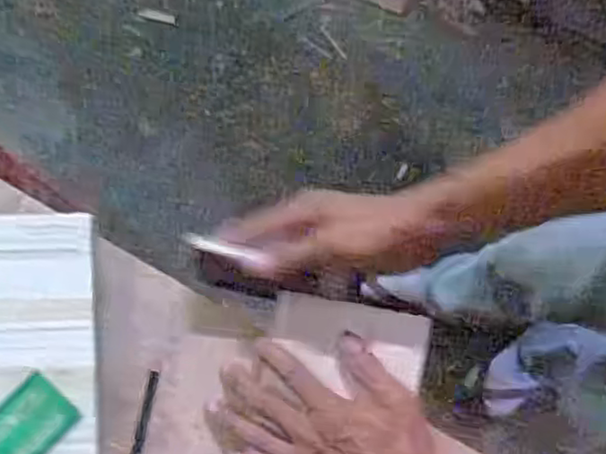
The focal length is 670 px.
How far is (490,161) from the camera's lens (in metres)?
0.436

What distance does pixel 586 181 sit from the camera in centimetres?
41.0

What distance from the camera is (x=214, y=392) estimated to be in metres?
0.502

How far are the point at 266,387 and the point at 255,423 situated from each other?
27mm

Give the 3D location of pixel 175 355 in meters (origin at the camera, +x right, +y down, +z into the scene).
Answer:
(-0.100, 0.102, 0.514)

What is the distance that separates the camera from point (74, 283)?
485 mm

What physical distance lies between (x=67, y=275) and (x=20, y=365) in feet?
0.236

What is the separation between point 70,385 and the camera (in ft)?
1.531

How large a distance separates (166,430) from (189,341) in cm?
7.1

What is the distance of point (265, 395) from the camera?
483mm

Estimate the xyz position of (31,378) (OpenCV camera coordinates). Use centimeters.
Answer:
(-19.3, 10.9, 46.8)

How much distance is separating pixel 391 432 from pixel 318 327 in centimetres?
9.7

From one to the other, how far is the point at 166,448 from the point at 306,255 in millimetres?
184

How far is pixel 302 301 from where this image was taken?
51.6 centimetres

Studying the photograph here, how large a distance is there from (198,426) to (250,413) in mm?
47

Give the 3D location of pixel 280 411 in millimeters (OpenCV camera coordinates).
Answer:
(-17, 135, 475)

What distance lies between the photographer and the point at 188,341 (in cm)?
51.7

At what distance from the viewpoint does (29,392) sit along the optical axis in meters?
0.465
